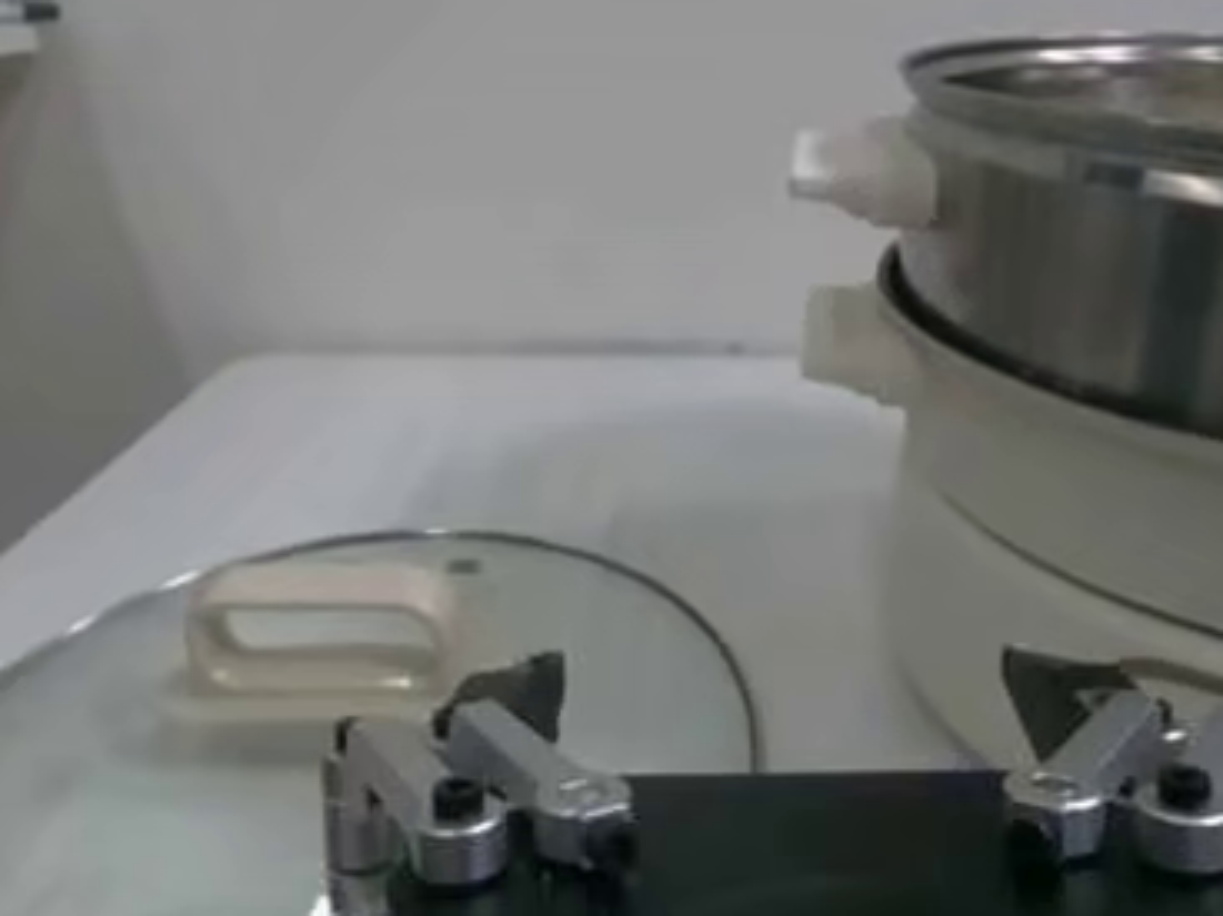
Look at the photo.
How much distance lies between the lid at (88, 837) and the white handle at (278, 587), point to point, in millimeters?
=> 97 mm
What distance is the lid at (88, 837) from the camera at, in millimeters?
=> 341 mm
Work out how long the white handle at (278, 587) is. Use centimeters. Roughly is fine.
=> 9 cm
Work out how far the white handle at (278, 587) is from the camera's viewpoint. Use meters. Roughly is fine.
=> 0.35 m
